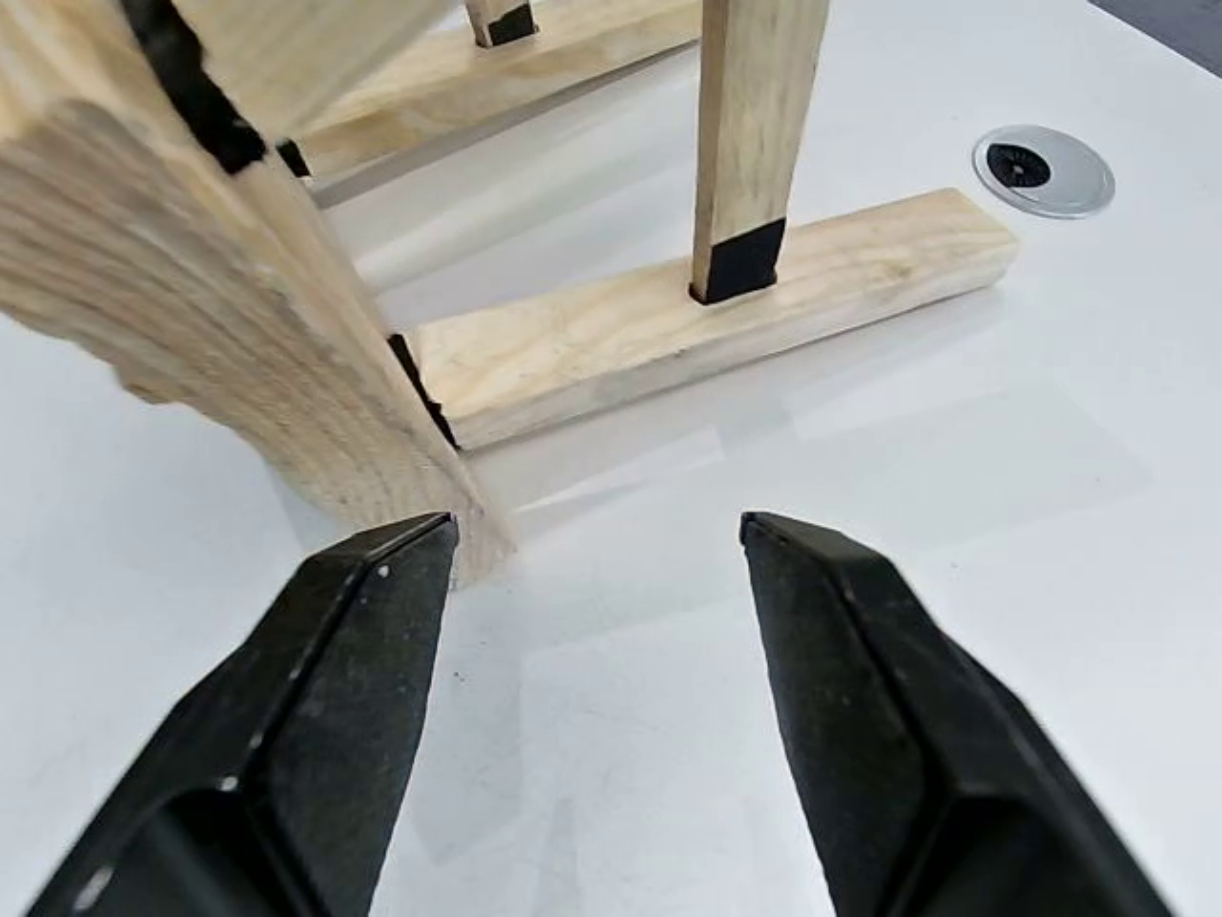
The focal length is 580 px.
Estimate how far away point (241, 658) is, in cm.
6.0
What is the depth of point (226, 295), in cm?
8.4
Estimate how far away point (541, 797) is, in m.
0.153
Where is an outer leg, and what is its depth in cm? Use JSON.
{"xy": [760, 42], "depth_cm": 13.5}
